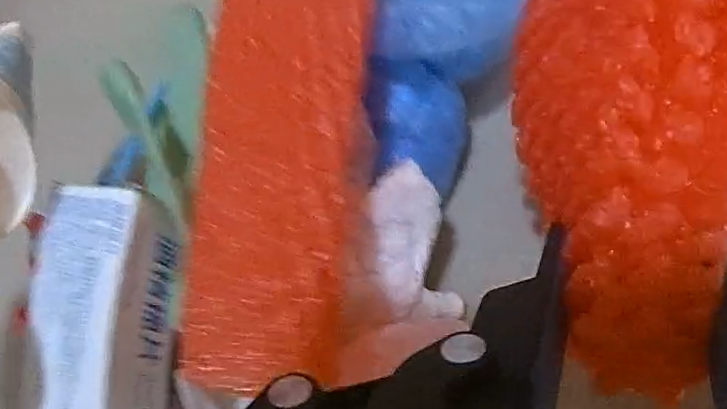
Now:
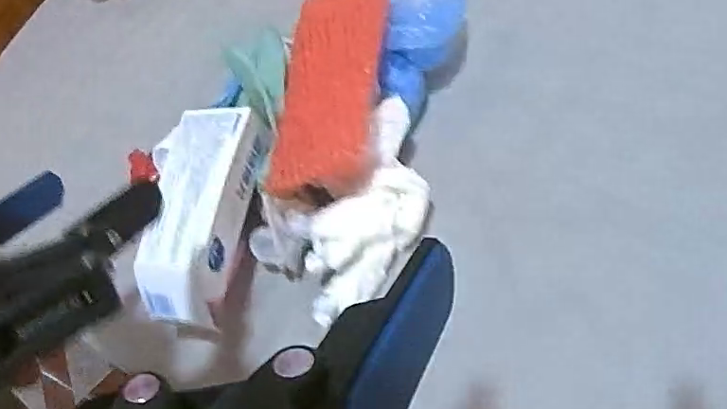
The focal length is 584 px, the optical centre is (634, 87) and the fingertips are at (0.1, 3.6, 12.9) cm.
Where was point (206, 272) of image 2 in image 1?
out of view
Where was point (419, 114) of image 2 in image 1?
[457, 170]
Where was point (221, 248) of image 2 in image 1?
out of view
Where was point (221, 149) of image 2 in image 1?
[97, 279]
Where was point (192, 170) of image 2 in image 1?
[63, 321]
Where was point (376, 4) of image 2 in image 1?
out of view
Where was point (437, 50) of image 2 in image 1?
[486, 48]
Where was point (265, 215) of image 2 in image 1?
out of view
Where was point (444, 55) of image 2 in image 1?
[499, 52]
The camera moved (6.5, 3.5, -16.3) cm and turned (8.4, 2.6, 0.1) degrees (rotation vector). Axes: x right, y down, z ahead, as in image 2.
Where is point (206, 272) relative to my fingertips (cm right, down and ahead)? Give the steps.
In image 1: out of view, so can't triangulate
Depth ≈ 21.6 cm
Right of the camera ≈ -20.8 cm
Down from the camera ≈ 8.9 cm
Offset = (right, down, depth) - fingertips = (-20.8, 8.9, 21.6) - (0.1, 3.6, 12.9) = (-20.9, 5.3, 8.7) cm
If I closed now, would that point be between the fingertips? no
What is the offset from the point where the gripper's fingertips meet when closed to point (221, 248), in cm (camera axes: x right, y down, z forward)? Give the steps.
In image 1: out of view, so can't triangulate
Depth ≈ 23.0 cm
Right of the camera ≈ -20.7 cm
Down from the camera ≈ 8.0 cm
Offset = (right, down, depth) - fingertips = (-20.7, 8.0, 23.0) - (0.1, 3.6, 12.9) = (-20.8, 4.4, 10.1) cm
If I closed now, would that point be between the fingertips? no
